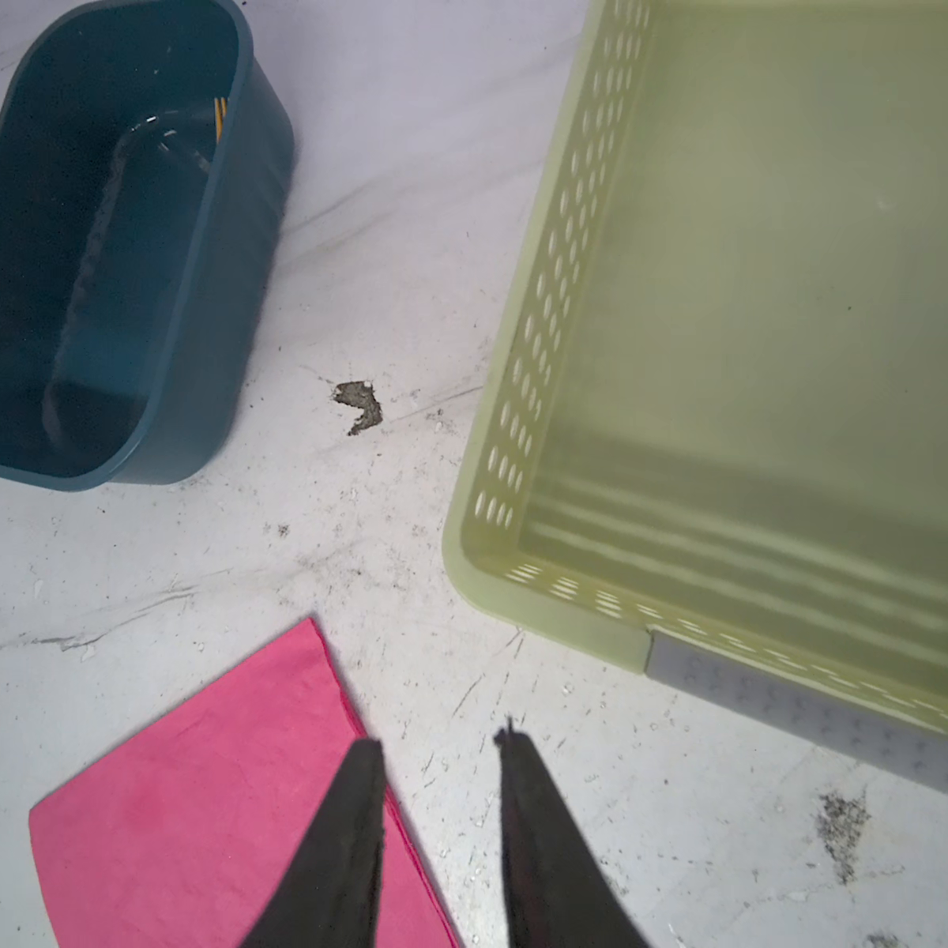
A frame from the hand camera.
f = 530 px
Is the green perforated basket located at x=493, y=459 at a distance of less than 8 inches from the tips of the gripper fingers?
Yes.
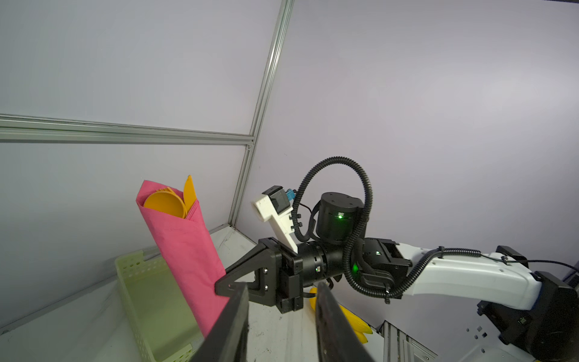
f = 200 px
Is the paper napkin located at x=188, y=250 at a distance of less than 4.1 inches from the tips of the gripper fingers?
No.
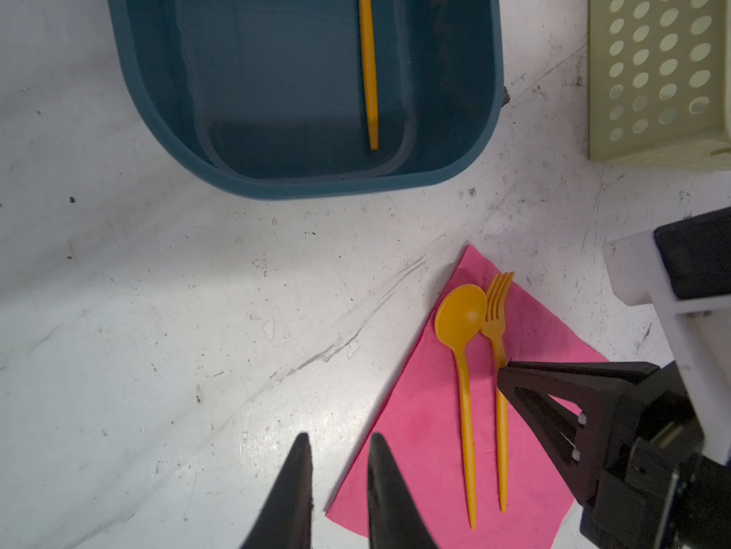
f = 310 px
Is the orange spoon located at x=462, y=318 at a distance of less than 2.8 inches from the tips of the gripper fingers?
No.
